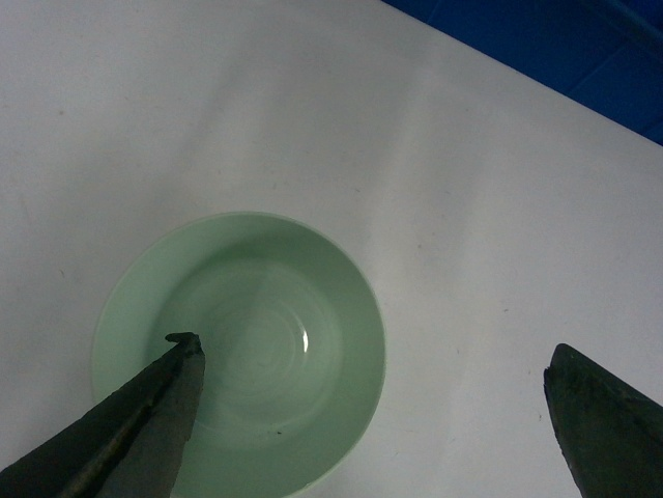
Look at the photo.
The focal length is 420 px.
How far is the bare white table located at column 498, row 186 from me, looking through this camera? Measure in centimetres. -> 25.5 cm.
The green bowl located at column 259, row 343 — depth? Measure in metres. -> 0.207 m.
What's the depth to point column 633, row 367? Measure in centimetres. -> 24.8 cm.
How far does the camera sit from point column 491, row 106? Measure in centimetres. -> 26.7 cm.
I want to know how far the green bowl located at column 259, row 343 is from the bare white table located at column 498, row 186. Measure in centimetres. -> 17.0 cm.
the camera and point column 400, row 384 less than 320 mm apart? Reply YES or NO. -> YES.
